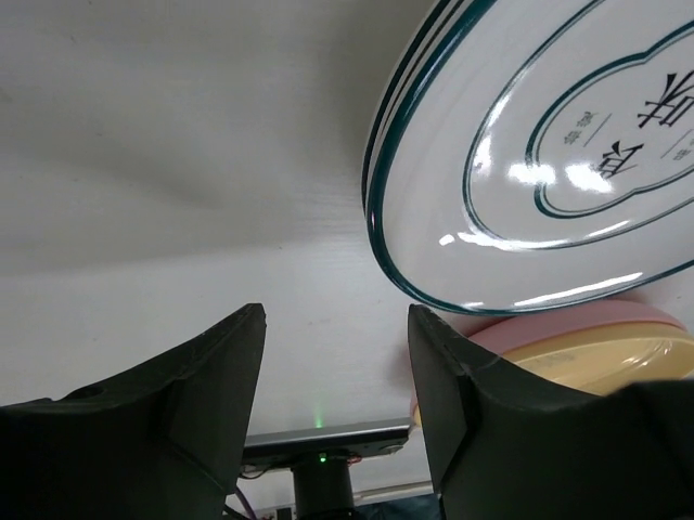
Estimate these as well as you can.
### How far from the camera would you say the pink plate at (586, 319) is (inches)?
about 9.3 inches

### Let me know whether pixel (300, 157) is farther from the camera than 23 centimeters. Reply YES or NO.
NO

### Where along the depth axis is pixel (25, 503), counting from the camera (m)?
about 0.047 meters

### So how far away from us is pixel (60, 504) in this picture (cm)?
about 5.2 centimeters

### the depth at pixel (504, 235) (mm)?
about 170 millimeters

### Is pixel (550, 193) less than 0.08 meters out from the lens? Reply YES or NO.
NO

